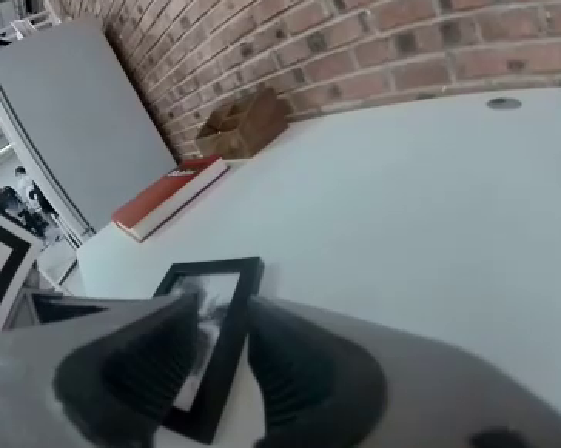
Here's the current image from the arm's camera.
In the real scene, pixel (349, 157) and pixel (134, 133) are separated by 87.2 centimeters, point to point.
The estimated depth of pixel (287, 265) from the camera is 22.1 centimeters.
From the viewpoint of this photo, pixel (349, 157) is 33.4 centimeters away.
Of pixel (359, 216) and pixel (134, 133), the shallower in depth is pixel (359, 216).
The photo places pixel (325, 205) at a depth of 26.9 centimeters.
